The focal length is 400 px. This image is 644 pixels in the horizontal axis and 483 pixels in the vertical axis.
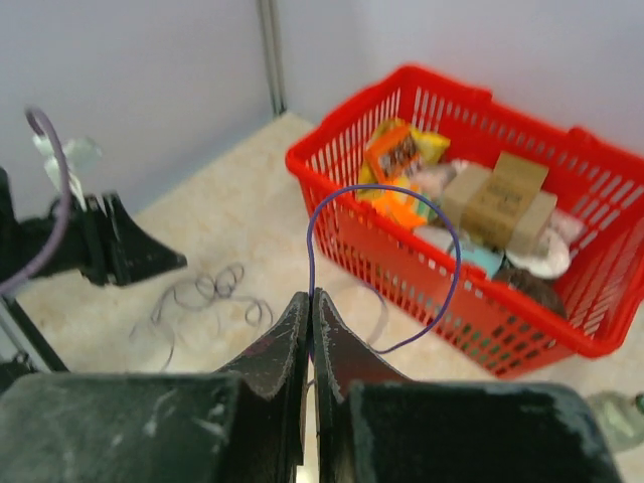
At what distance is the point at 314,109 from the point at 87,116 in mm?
487

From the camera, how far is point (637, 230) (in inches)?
20.78

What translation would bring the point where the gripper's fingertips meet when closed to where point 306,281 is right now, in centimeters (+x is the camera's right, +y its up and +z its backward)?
(-2.4, -4.5, -55.4)

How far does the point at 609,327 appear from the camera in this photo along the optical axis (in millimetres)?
393

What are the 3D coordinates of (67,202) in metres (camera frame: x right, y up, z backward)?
(-0.242, 0.040, -0.372)

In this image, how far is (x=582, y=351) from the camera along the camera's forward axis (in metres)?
0.384

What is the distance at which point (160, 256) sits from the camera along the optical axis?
448 millimetres

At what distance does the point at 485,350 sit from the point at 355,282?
24.0 cm

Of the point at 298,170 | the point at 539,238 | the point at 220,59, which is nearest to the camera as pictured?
the point at 298,170

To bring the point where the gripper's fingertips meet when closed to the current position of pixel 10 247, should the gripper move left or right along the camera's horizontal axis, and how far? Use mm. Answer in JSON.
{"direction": "left", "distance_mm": 280}

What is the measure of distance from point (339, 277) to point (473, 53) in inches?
16.65

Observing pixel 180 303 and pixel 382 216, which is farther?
pixel 180 303

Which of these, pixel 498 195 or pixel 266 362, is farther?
pixel 498 195

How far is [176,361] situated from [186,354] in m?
0.018

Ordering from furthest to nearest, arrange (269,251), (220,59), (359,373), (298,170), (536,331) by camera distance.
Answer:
1. (220,59)
2. (269,251)
3. (298,170)
4. (536,331)
5. (359,373)

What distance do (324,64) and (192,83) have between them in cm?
27.7

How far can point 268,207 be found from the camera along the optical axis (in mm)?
805

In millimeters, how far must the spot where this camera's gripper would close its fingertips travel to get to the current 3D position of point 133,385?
117

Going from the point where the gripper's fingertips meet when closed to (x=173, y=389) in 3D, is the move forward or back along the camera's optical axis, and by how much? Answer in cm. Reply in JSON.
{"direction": "back", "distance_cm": 11.6}

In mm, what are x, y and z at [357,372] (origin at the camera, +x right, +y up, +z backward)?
(7, -25, -76)

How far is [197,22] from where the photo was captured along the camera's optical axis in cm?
73.9

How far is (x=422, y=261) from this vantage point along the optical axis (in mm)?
497

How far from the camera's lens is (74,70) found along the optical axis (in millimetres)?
624

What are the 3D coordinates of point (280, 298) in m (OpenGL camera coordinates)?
(-0.072, -0.092, -0.681)

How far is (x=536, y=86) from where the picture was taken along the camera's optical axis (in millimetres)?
579

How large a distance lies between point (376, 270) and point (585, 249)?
0.344 metres
